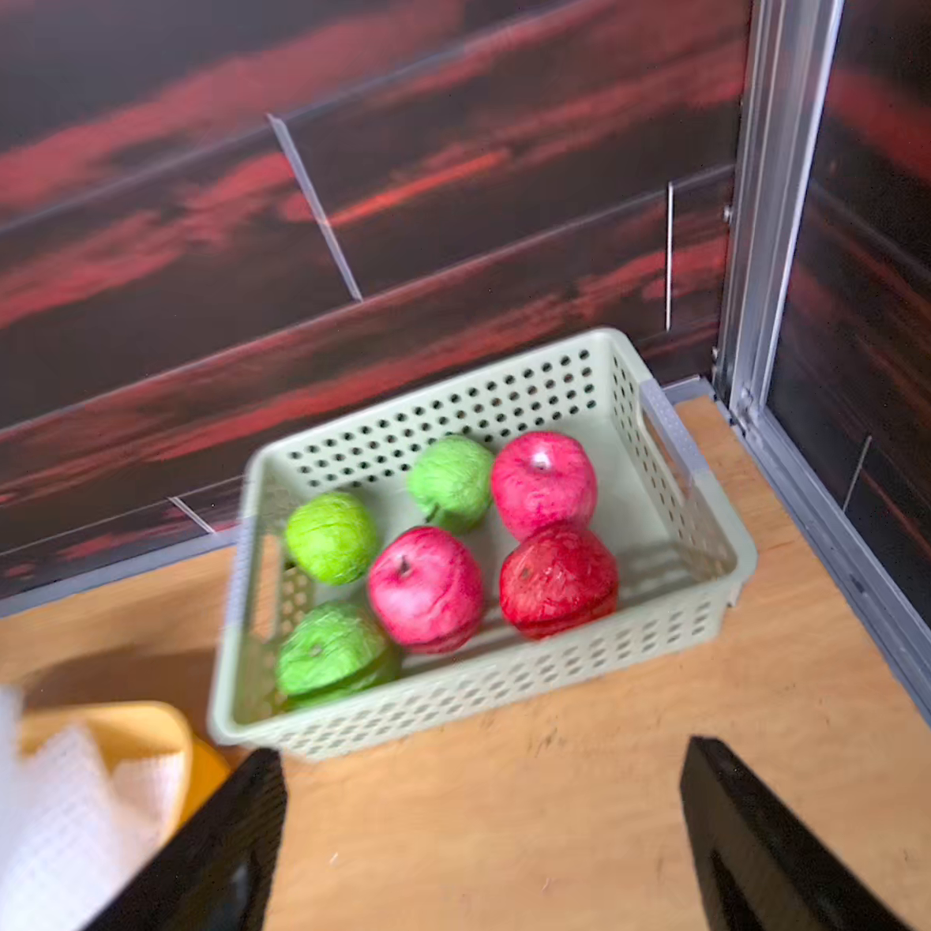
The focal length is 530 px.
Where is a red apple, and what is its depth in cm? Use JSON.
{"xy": [425, 574], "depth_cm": 31.7}
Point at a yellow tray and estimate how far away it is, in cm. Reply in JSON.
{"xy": [140, 728], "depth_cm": 32.8}
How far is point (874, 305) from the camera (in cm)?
30.5
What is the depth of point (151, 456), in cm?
43.3
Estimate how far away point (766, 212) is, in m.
0.346
